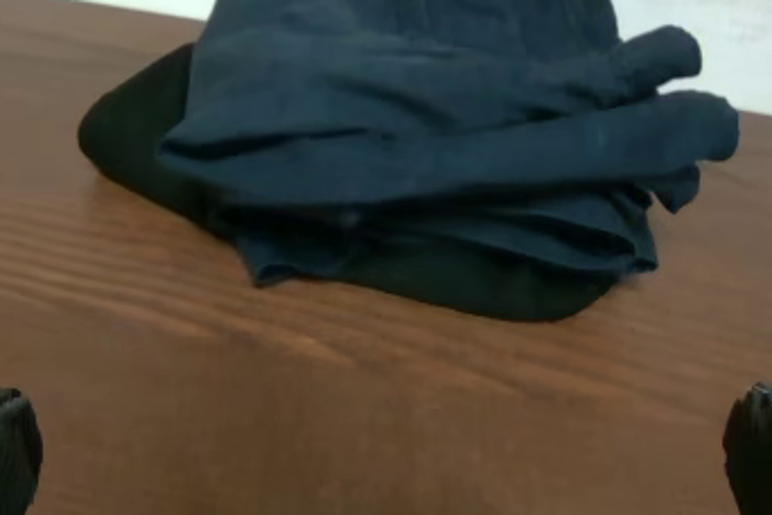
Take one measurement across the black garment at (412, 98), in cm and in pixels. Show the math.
Real size ≈ 24.3 cm
Endpoints: (188, 98), (718, 98)
Apparent size = 718 - 188 = 530 px
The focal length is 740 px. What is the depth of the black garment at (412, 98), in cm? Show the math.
Distance from the camera = focal length * real size / apparent size = 740 * 24.3 / 530 = 33.9 cm
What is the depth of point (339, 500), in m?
0.267
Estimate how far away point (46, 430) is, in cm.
27.6
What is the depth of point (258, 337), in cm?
33.0
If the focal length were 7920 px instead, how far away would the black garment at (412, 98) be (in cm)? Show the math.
Distance from the camera = focal length * real size / apparent size = 7920 * 24.3 / 530 = 363.1 cm
